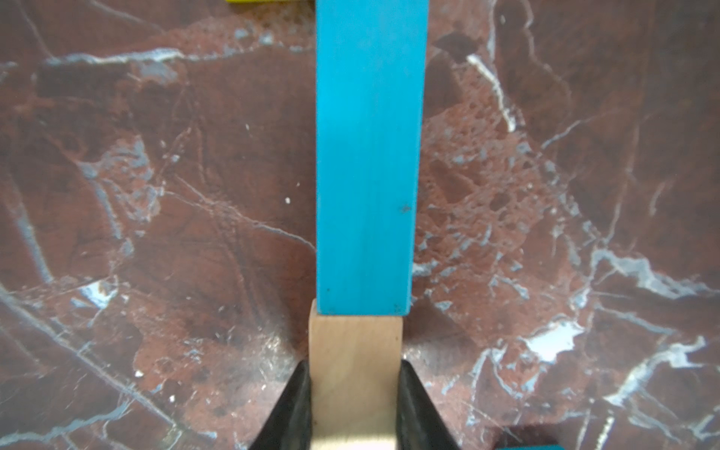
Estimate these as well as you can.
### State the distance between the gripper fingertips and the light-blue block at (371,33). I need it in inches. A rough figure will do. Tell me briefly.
Measured at the fingertips, my distance to the light-blue block at (371,33) is 4 in.

